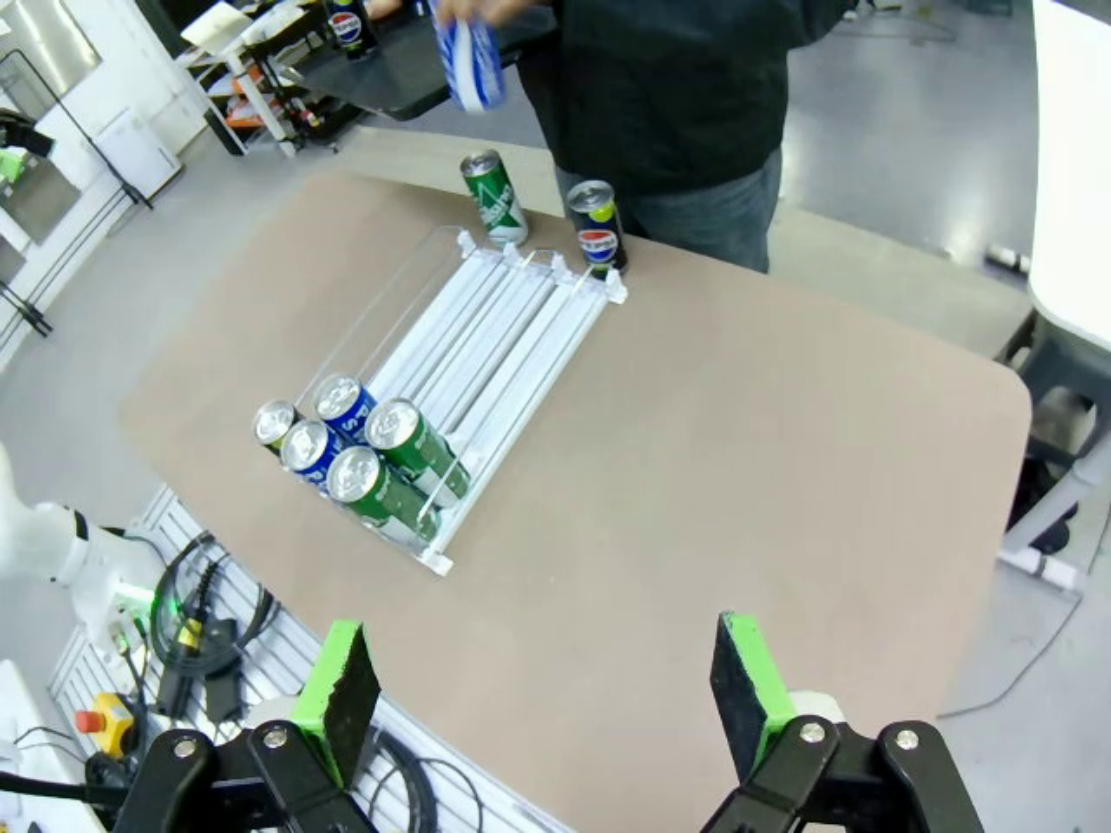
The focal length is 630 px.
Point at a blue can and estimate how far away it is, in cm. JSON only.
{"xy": [344, 403], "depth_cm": 55.3}
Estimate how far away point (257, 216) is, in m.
2.691
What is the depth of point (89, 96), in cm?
272.0
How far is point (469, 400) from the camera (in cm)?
69.2
